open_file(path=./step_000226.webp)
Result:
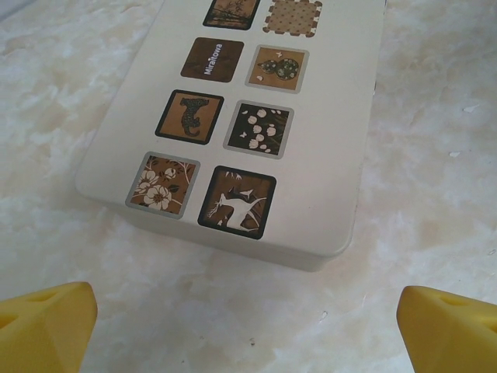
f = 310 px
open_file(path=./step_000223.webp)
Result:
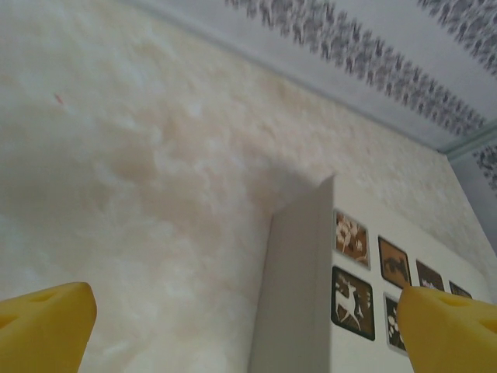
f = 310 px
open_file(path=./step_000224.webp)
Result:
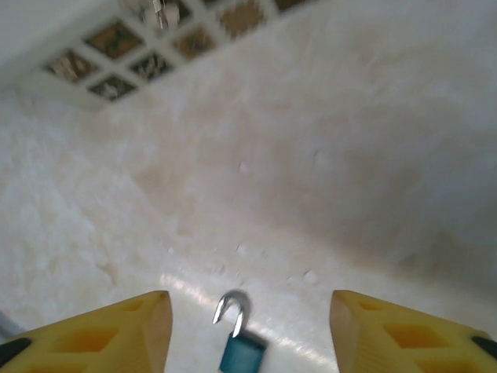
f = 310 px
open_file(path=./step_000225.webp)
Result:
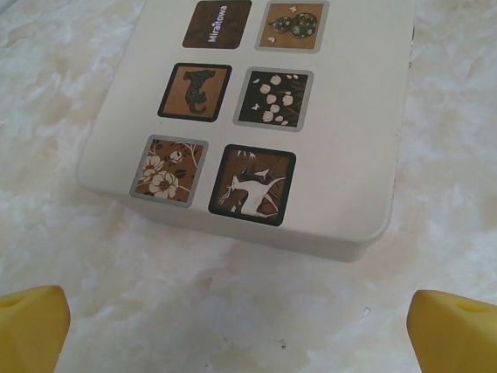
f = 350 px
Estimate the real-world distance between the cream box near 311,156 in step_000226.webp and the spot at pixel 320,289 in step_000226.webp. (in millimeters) 111 millimetres
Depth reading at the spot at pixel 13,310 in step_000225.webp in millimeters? 74 millimetres
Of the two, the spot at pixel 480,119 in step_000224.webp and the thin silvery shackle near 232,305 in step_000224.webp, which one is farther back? the thin silvery shackle near 232,305 in step_000224.webp
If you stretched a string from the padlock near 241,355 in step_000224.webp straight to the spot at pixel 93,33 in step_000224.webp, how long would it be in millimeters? 212 millimetres
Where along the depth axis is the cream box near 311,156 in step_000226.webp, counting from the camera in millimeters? 186 millimetres
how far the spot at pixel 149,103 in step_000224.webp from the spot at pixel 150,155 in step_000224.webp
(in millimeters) 43 millimetres
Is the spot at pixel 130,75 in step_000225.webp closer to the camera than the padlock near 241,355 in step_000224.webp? nope
